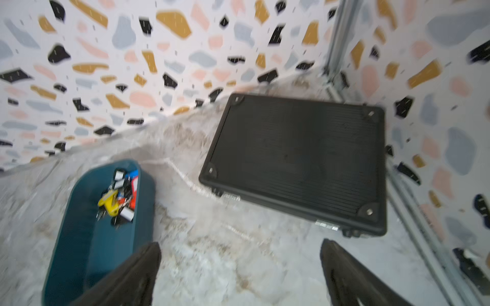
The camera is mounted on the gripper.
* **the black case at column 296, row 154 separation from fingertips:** 8.8 inches.
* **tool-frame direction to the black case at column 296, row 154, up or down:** Down.
